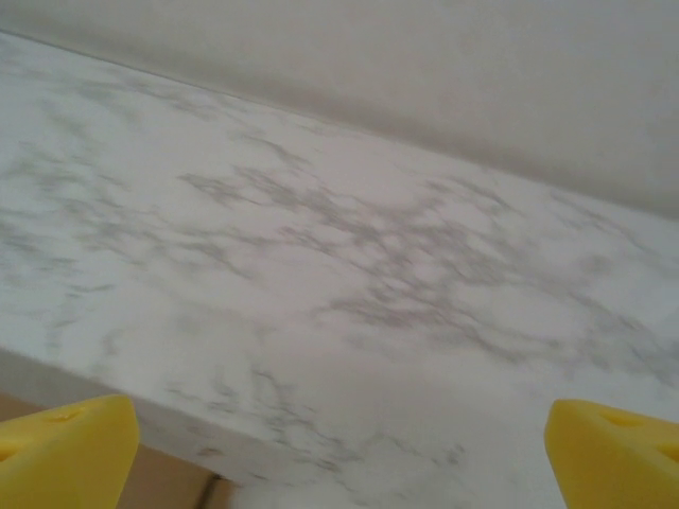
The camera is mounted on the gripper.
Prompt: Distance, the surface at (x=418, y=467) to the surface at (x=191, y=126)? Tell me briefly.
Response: roughly 15.9 inches

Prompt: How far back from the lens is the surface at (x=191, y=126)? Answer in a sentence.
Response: I'd say 18.2 inches.

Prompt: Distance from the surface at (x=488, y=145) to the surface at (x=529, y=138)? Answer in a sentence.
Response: My estimate is 1.8 inches.

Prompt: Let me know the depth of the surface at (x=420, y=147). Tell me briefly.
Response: Around 20.0 inches.

